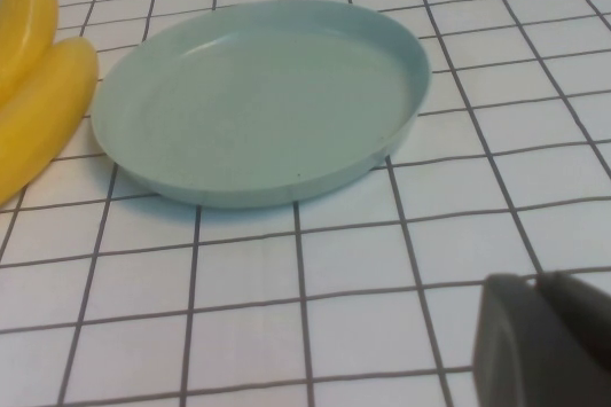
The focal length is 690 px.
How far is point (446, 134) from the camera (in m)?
0.363
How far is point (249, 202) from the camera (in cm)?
33.0
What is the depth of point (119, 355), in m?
0.282
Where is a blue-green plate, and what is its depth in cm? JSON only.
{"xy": [260, 104], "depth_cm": 40.0}
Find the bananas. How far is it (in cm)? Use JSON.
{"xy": [8, 139], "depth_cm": 35.3}
